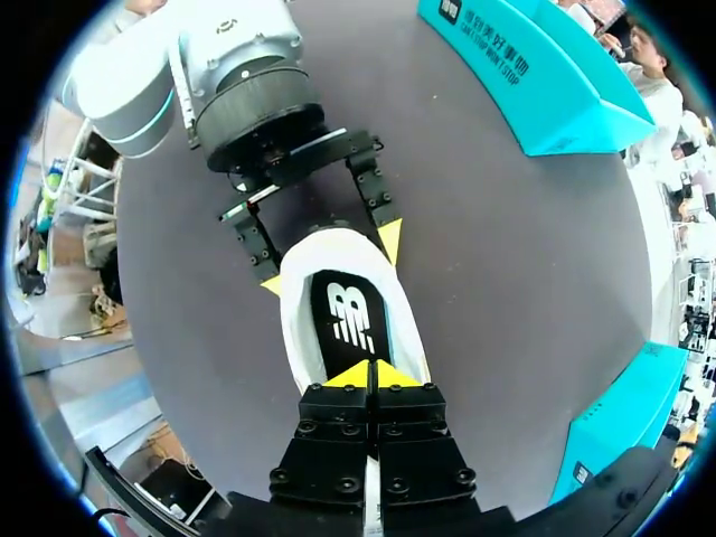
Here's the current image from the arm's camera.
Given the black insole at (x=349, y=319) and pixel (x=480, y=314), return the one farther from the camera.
That would be pixel (x=480, y=314).
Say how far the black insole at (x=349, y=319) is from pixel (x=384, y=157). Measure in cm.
Approximately 16.5 cm.
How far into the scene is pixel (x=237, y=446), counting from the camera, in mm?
222 mm or so.
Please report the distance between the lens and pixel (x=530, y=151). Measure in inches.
8.3 in, roughly.
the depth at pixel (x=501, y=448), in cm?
Maybe 22.3 cm.
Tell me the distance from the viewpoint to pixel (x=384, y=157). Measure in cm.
I'd say 22.3 cm.
